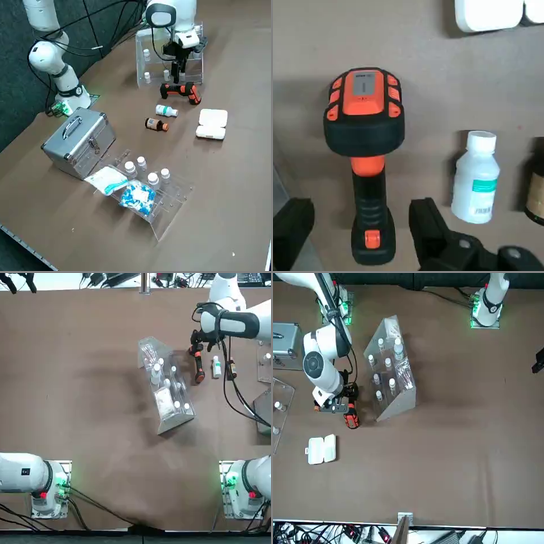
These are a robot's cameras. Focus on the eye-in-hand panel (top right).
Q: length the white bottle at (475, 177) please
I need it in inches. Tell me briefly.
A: Best guess, 4.1 in.
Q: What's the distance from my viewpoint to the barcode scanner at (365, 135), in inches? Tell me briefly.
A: Roughly 6.5 in from the viewpoint.
